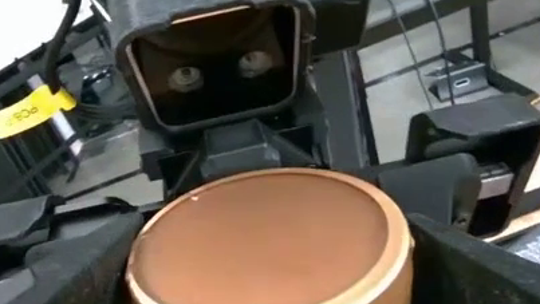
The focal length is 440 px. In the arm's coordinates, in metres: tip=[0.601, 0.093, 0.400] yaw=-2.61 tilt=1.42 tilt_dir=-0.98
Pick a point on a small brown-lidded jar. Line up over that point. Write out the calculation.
Small brown-lidded jar: pixel (271, 264)
Going straight down, the gripper lands at: (276, 230)
Gap right in the image ≈ -0.001 m
Gap up in the image ≈ -0.014 m
Image right, in the arm's axes = (cos(yaw), sin(yaw)) = (cos(-2.61), sin(-2.61)) = (-0.862, -0.507)
Image up, in the arm's axes = (-sin(yaw), cos(yaw)) = (0.507, -0.862)
Move = gap right × image right + gap up × image up = -0.001 × (-0.862, -0.507) + (-0.014) × (0.507, -0.862) = (-0.006, 0.013) m
New position = tip + move = (0.601, 0.093) + (-0.006, 0.013) = (0.595, 0.106) m
Length of the move = √((-0.006)² + 0.013²) = 0.014 m
Lined up to begin with (within 0.02 m)? 0.014 < 0.02, so yes
